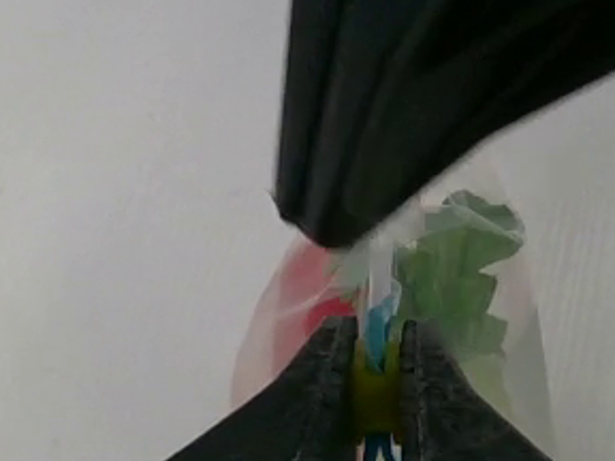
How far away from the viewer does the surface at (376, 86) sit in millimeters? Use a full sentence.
The distance from the camera to the surface at (376, 86) is 102 millimetres.
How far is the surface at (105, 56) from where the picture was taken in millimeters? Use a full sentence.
In this image, the depth of the surface at (105, 56) is roughly 407 millimetres.
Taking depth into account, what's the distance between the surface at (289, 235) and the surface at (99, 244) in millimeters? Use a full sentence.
The vector from the surface at (289, 235) to the surface at (99, 244) has a length of 81 millimetres.
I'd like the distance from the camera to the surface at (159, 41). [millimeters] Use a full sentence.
The surface at (159, 41) is at a depth of 407 millimetres.
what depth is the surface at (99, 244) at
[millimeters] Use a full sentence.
The distance between the lens and the surface at (99, 244) is 371 millimetres.
